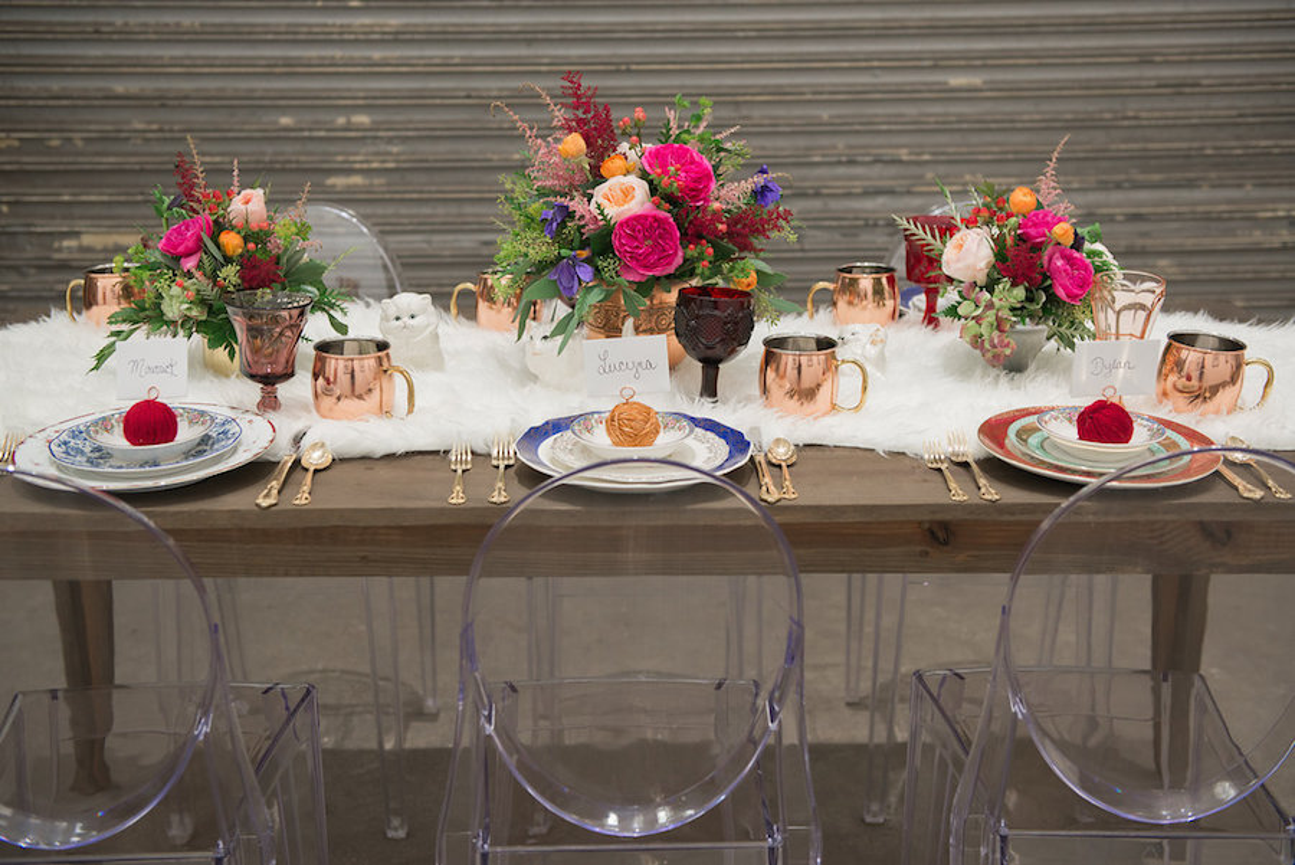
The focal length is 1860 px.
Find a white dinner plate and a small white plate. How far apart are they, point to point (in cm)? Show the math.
White dinner plate: pixel (166, 481), depth: about 195.7 cm
Small white plate: pixel (150, 454), depth: about 200.8 cm
Offset in the image plane: about 4.1 cm
Depth offset = 200.8 - 195.7 = 5.1 cm
Straight-line distance = sqrt(offset in the image plane^2 + depth offset^2) = sqrt(4.1^2 + 5.1^2) = 6.5 cm
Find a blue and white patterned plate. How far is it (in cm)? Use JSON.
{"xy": [571, 455], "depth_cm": 204.0}
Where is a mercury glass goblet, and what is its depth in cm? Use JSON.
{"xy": [268, 337], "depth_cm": 215.8}
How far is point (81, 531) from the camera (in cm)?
167.2
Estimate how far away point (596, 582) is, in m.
1.72
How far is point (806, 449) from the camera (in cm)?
212.1
